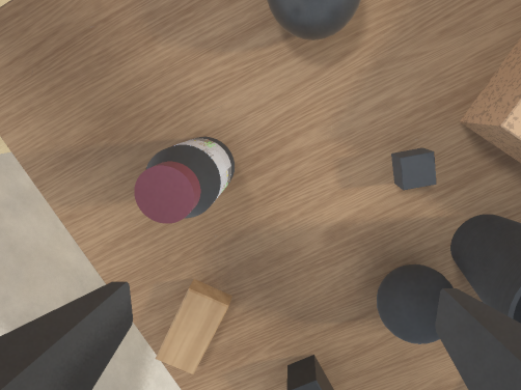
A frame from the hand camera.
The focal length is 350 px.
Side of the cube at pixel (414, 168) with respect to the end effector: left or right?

Right.

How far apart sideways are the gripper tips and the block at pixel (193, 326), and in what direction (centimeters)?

Left 7.4 cm.

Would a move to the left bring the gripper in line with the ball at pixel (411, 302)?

Nope.

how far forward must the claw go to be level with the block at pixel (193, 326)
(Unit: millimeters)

Roughly 136 mm.

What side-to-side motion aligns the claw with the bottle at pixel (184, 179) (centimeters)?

Left 5.0 cm.

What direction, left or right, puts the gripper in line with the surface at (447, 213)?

Right.

